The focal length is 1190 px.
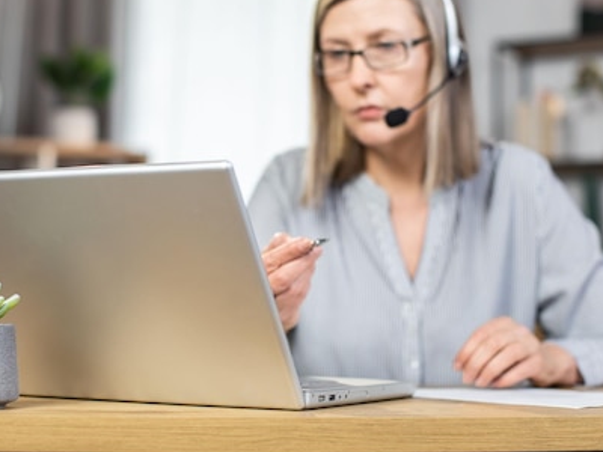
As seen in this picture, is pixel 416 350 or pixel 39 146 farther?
pixel 39 146

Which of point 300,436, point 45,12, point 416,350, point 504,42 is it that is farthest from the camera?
point 45,12

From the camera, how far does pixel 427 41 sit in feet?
5.35

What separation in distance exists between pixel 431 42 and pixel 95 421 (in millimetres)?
895

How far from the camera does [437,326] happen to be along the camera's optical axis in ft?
5.15

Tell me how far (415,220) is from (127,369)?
724 millimetres

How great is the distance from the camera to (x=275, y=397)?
969 millimetres

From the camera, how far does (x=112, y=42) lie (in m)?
4.98

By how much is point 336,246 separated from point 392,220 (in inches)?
3.6

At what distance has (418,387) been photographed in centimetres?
138

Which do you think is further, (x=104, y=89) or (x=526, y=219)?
(x=104, y=89)

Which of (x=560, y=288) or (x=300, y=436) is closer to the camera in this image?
(x=300, y=436)

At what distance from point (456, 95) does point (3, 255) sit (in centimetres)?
84

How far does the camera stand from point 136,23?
5045 millimetres

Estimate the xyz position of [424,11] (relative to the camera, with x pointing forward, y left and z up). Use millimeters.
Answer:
(1635, -169, 295)

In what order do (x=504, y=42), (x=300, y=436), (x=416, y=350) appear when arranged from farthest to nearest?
(x=504, y=42) > (x=416, y=350) > (x=300, y=436)

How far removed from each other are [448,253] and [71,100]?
3.30 meters

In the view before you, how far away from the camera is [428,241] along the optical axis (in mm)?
1608

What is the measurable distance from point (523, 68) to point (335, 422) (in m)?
3.68

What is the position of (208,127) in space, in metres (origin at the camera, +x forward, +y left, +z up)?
(4.86, 0.38, 0.40)

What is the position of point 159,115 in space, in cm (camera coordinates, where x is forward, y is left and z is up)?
(500, 60, 47)

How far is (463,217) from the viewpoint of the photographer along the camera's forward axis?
164 cm

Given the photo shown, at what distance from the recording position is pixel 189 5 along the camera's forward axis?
4.96 meters
